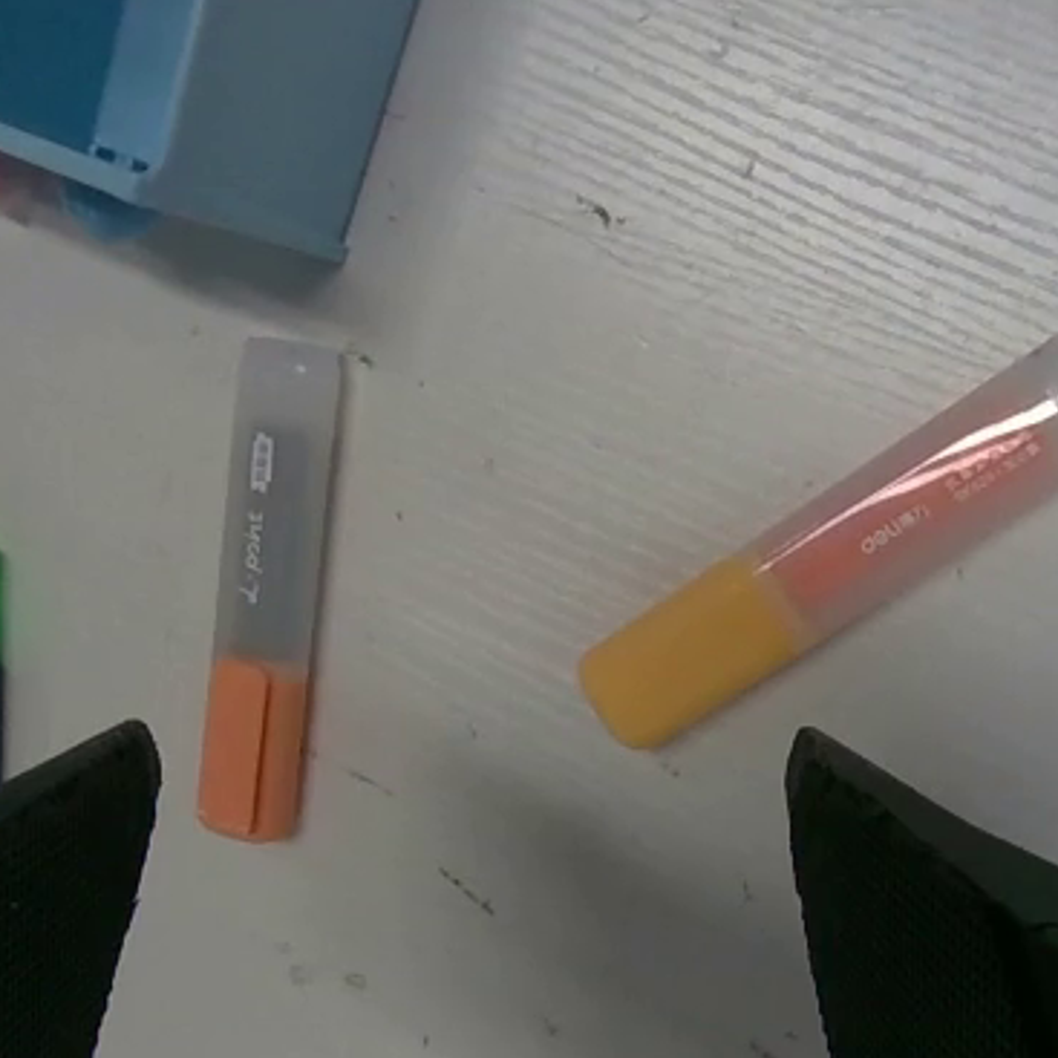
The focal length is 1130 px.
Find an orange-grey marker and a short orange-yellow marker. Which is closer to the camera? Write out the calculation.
Orange-grey marker: at (272, 583), depth ≈ 25.6 cm
Short orange-yellow marker: at (866, 537), depth ≈ 21.3 cm
Depths: 21.3 < 25.6
Closer to the camera: short orange-yellow marker
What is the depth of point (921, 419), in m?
0.219
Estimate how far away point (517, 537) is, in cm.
24.9
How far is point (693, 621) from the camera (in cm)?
22.5
